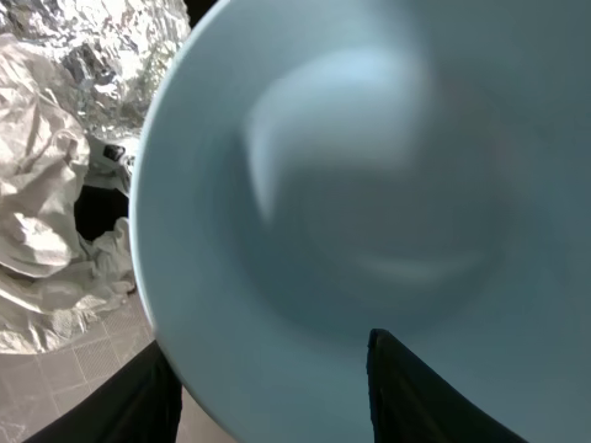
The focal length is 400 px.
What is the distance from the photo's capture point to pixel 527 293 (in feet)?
0.358

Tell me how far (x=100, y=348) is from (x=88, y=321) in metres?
0.037

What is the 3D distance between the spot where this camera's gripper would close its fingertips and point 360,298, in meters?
0.038

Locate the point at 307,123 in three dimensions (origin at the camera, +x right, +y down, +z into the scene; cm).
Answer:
(0.3, -2.8, 11.3)

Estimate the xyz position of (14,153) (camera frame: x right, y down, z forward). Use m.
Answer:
(-0.065, -0.016, 0.087)

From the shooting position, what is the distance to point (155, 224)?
0.080 m

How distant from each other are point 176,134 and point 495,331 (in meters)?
0.095

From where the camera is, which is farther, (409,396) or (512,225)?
(512,225)

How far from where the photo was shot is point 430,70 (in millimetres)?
108

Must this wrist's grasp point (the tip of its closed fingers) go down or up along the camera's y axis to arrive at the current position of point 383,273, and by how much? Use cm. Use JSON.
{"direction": "up", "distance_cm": 1.9}

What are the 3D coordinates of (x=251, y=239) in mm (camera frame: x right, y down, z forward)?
(-12, 5, 111)

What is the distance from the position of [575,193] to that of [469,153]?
27 mm

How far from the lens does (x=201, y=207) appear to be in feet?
0.317

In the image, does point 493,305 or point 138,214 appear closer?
point 138,214

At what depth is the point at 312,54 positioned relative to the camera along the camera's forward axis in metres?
0.104

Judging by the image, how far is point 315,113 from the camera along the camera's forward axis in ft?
0.369

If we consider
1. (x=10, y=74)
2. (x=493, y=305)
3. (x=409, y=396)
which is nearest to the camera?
(x=409, y=396)

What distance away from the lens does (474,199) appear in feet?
0.386

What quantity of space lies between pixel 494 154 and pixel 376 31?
0.047 m

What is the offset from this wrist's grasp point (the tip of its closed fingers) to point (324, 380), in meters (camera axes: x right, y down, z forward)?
(0.014, 0.006, 0.007)

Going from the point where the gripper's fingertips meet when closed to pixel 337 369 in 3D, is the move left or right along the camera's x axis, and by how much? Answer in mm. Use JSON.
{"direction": "right", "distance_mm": 18}

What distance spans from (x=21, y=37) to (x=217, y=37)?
58 millimetres

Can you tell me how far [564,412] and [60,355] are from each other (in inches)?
5.58

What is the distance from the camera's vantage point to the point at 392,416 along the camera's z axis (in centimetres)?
7.4

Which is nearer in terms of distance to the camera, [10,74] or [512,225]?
[10,74]

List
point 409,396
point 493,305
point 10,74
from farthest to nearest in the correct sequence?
1. point 493,305
2. point 10,74
3. point 409,396

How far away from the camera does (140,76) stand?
0.104 m
